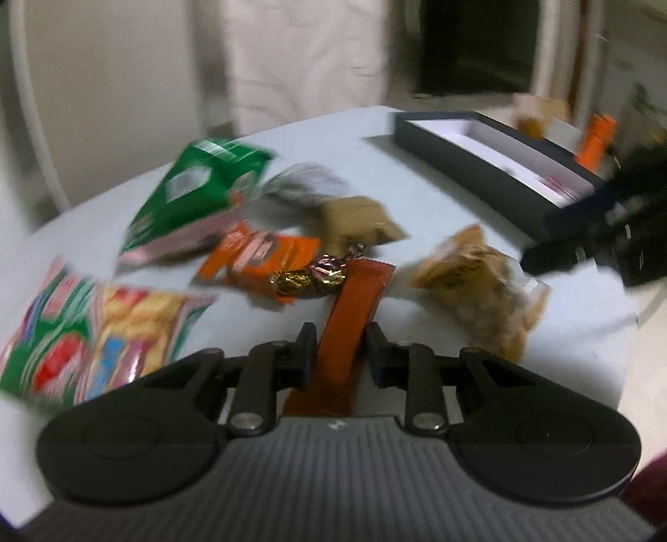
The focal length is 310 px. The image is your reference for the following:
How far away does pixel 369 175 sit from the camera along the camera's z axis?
32.2cm

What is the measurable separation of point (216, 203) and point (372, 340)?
0.12 meters

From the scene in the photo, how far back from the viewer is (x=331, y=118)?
49.3 cm

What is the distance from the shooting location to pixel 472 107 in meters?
0.96

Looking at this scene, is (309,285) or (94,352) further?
(309,285)

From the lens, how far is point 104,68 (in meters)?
0.28

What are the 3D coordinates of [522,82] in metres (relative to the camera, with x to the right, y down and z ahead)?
(0.769, -0.724, 0.961)

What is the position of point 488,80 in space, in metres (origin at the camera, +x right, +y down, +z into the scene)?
(0.496, -0.581, 0.808)

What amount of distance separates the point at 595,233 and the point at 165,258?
0.920 ft

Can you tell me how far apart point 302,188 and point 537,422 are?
0.689ft

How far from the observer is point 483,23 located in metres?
0.64

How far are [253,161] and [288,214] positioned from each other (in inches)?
2.20

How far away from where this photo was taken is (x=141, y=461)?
0.128 ft

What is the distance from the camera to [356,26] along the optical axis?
0.54 metres

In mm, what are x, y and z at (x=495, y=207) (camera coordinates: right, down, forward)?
(155, -49, 273)

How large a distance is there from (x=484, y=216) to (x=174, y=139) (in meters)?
0.46

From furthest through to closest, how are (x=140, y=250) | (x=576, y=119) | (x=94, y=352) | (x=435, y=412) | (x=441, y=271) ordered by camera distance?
(x=576, y=119), (x=140, y=250), (x=441, y=271), (x=94, y=352), (x=435, y=412)

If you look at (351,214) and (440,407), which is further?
(351,214)

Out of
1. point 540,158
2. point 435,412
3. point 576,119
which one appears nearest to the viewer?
point 435,412

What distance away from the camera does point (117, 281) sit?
0.20 meters

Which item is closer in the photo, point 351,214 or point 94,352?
point 94,352

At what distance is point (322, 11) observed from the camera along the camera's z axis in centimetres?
48.1

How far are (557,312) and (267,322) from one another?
199 mm
